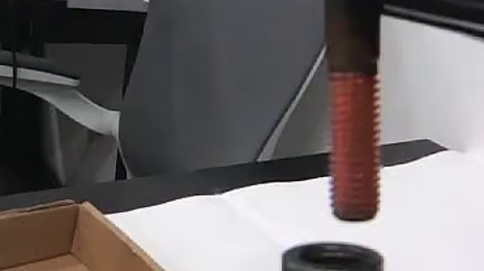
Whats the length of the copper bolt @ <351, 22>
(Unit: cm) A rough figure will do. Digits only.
4
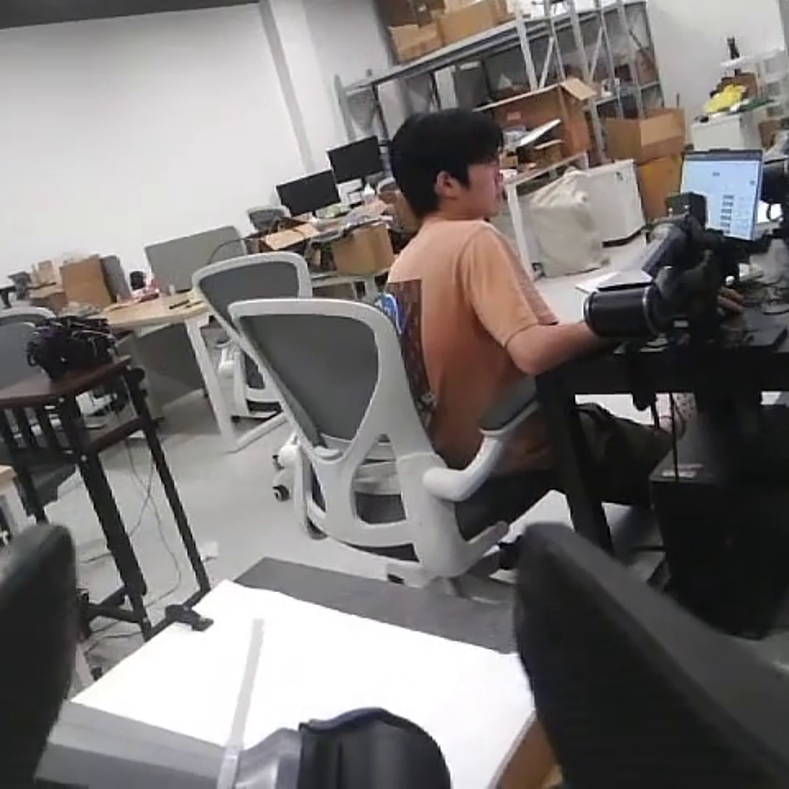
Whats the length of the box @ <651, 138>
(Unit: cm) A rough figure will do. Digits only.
52
